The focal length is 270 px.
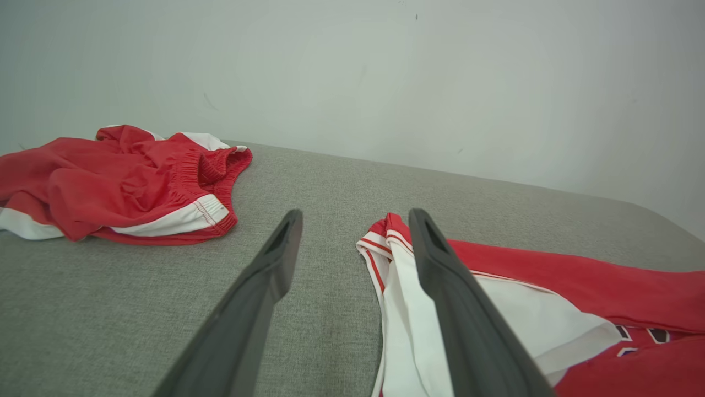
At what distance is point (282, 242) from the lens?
0.088 metres

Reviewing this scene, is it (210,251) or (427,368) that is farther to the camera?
(210,251)

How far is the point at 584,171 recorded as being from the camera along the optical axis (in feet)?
2.171

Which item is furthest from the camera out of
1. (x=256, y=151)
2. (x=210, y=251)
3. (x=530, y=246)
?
(x=256, y=151)

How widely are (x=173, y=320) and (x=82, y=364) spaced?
50mm

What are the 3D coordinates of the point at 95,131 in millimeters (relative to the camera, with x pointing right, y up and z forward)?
(-589, 176, 567)

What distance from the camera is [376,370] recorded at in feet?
0.549

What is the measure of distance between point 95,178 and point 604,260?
526 mm

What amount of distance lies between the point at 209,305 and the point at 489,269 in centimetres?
23.6

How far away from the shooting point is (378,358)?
6.83 inches

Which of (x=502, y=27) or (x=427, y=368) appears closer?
(x=427, y=368)

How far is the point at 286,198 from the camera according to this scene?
0.979 feet

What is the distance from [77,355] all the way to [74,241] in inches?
4.36

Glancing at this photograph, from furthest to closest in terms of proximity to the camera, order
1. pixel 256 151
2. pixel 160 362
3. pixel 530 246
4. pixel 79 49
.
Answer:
pixel 79 49 > pixel 256 151 > pixel 530 246 > pixel 160 362

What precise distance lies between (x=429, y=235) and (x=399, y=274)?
12.3 cm

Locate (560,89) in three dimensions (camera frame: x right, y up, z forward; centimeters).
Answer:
(45.3, 26.3, 56.0)

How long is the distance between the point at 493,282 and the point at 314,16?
1.756ft

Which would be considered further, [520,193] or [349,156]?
[349,156]

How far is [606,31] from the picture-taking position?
1.647ft

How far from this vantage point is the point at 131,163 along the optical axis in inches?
11.78

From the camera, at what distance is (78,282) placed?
7.04 inches

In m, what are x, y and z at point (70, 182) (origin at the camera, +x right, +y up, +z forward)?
(-0.224, 0.021, 0.195)

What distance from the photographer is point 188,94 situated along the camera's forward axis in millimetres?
543
